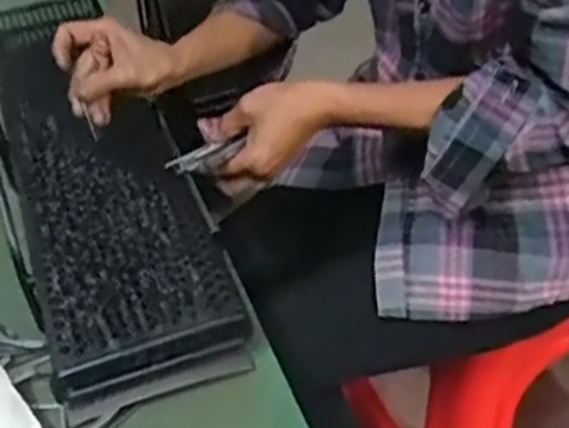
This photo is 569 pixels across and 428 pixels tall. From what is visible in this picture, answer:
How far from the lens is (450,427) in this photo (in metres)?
1.022

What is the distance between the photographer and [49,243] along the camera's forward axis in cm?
62.7

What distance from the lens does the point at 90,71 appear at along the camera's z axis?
72.7 cm

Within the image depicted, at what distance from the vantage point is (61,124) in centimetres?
74.6

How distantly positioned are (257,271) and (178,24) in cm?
146.3

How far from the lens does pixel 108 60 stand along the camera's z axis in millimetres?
718

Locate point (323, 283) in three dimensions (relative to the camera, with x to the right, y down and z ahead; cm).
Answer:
(4.1, 7.2, 81.7)

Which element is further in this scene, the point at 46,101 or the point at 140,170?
the point at 46,101

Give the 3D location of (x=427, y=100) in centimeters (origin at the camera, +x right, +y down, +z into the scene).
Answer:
(11.9, -9.5, 66.0)

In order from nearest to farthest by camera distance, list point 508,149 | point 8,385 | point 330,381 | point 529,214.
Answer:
1. point 8,385
2. point 508,149
3. point 529,214
4. point 330,381

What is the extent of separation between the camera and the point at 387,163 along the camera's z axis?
2.732 ft

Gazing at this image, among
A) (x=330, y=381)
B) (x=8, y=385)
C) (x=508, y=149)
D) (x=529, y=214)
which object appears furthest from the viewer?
(x=330, y=381)

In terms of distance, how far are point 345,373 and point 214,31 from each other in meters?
0.391

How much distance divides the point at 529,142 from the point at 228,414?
32.0 centimetres

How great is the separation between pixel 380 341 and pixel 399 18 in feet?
1.080

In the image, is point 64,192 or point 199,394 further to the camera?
point 64,192

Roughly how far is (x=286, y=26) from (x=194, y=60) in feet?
0.448

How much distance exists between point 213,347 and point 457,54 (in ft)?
1.067

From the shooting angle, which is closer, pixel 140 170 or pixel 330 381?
pixel 140 170

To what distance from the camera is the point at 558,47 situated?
0.616 m

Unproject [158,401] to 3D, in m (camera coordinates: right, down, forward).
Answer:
(-0.095, 0.141, 0.591)

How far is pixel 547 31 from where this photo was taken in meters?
0.616

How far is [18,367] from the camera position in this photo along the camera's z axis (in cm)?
62.8
